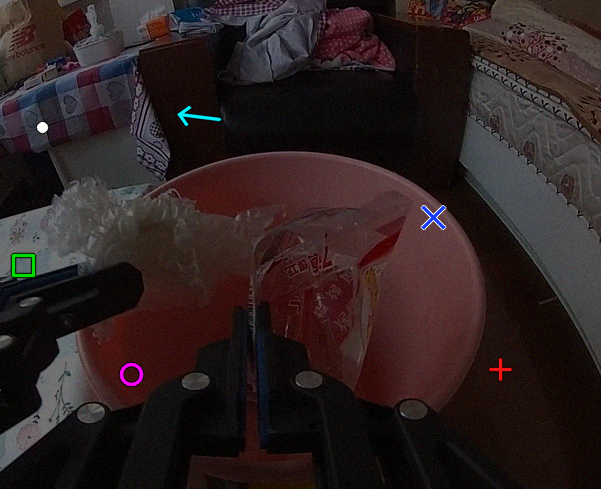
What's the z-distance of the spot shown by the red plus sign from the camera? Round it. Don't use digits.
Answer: Sixty-one centimetres
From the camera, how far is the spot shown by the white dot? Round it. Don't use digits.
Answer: Seventy-four centimetres
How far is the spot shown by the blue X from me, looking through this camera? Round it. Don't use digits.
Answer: Twenty centimetres
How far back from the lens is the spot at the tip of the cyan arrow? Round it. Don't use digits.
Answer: Seventy-nine centimetres
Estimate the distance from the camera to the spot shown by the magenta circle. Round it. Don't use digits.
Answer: Fifteen centimetres
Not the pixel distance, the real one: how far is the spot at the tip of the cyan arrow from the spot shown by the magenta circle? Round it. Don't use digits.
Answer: Seventy-nine centimetres
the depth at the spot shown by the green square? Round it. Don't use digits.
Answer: Twenty-three centimetres
